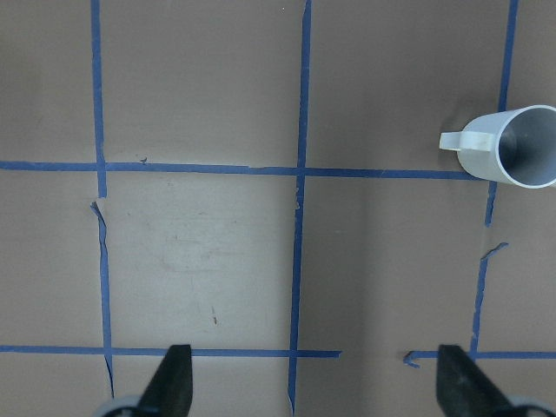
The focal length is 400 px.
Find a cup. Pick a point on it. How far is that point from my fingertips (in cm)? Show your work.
Where the fingertips would meet: pixel (311, 354), depth ≈ 16.0 cm
Cup: pixel (506, 147), depth ≈ 49.0 cm
Ahead = object depth - fingertip depth = 49.0 - 16.0 = 33.0 cm
Right of the fingertips ≈ 26.4 cm
Down from the fingertips ≈ -13.4 cm
Straight-line distance = sqrt(ahead^2 + right^2 + down^2) = sqrt(33.0^2 + 26.4^2 + (-13.4)^2) = 44.3 cm
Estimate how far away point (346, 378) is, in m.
0.54
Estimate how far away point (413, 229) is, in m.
0.51
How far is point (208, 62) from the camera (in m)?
0.47
